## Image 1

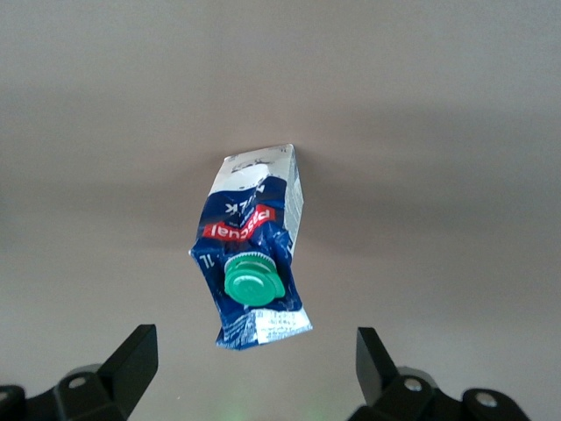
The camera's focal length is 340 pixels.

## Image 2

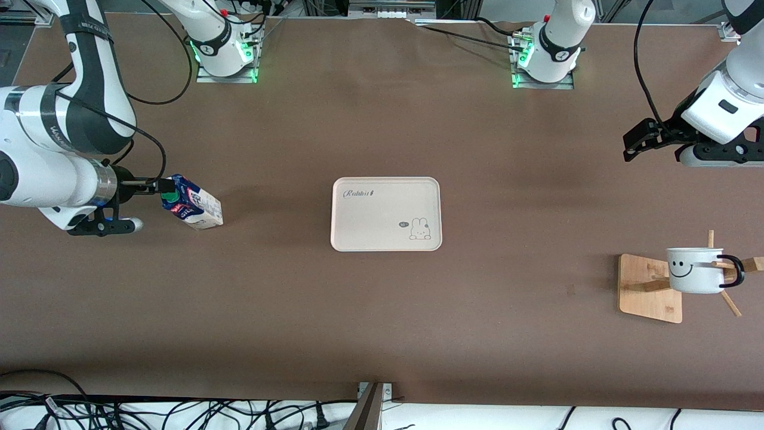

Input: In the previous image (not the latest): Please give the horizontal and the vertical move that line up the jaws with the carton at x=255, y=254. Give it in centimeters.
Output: The move is 0.4 cm left and 3.1 cm up.
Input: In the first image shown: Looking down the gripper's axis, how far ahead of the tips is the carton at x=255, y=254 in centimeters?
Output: It's 3.5 cm.
